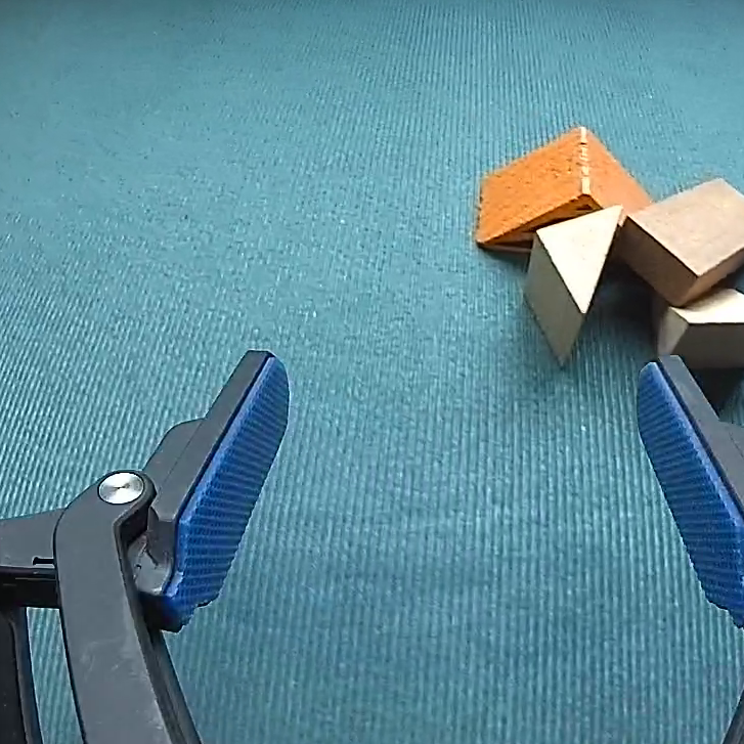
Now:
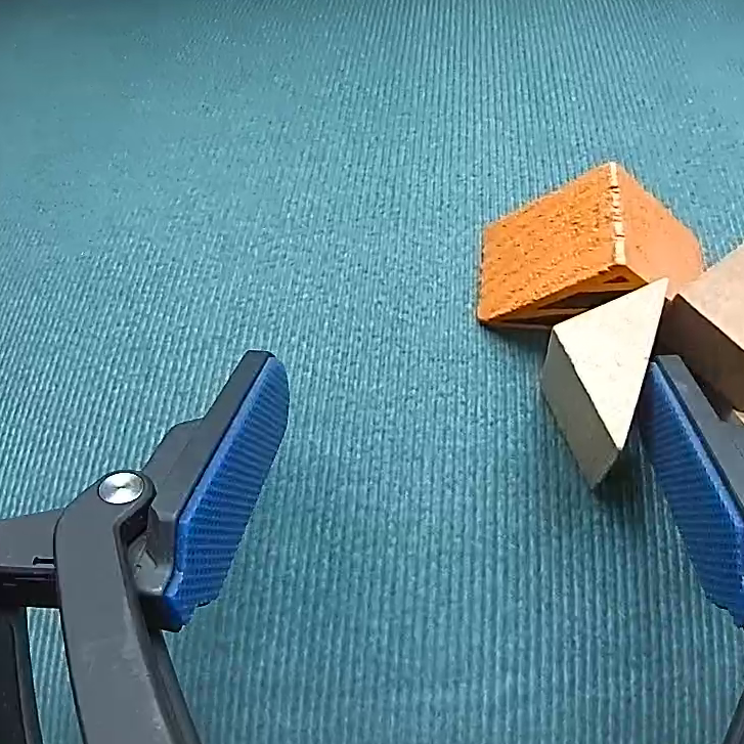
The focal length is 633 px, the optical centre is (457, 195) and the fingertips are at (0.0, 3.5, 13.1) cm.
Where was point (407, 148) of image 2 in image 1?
[420, 119]
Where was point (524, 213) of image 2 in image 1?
[514, 166]
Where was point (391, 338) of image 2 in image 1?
[409, 253]
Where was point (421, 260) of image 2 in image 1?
[433, 199]
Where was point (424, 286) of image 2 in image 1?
[435, 217]
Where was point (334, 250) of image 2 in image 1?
[364, 188]
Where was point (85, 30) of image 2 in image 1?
[134, 13]
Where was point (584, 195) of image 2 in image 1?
[561, 150]
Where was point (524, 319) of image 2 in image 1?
[513, 242]
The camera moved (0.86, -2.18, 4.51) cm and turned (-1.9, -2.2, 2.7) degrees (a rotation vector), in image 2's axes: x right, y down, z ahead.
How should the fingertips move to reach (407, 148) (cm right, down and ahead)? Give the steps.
In image 1: (420, 119)
Lens distortion: small
Corrected for the turn = (420, 119) rotated by (1.9, 2.2, -2.7) degrees = (440, 99)
Disparity in y = 99 - 148 = -49 px
Pixels from centre = 99 - 195 = -96 px
Depth = (focal length * move down - pixels from centre * move ahead) / disparity = (633 * (-2.18) - (-96) * 4.51) / (-49) = (-1379.94 - (-432.96)) / (-49) = -946.98 / (-49) = 19.3 cm
Right of the camera = (x - centre x) * depth / focal length = (407 - 457) * 19.3 / 633 = -1.5 cm
Down from the camera = (y - centre y) * depth / focal length = (148 - 195) * 19.3 / 633 = -1.4 cm
From the fingertips = (right, down, depth) - fingertips = (-1.5, -1.4, 19.3) - (0.0, 3.5, 13.1) = (-1.5, -4.9, 6.2) cm
Between the fingers? no
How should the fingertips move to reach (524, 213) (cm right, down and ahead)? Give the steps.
In image 1: (514, 166)
Lens distortion: small
Corrected for the turn = (514, 166) rotated by (1.9, 2.2, -2.7) degrees = (537, 142)
Disparity in y = 142 - 213 = -71 px
Pixels from centre = 142 - 195 = -53 px
Depth = (focal length * move down - pixels from centre * move ahead) / disparity = (633 * (-2.18) - (-53) * 4.51) / (-71) = (-1379.94 - (-239.03)) / (-71) = -1140.91 / (-71) = 16.1 cm
Right of the camera = (x - centre x) * depth / focal length = (524 - 457) * 16.1 / 633 = 1.7 cm
Down from the camera = (y - centre y) * depth / focal length = (213 - 195) * 16.1 / 633 = 0.5 cm
From the fingertips = (right, down, depth) - fingertips = (1.7, 0.5, 16.1) - (0.0, 3.5, 13.1) = (1.7, -3.0, 3.0) cm
Between the fingers? no
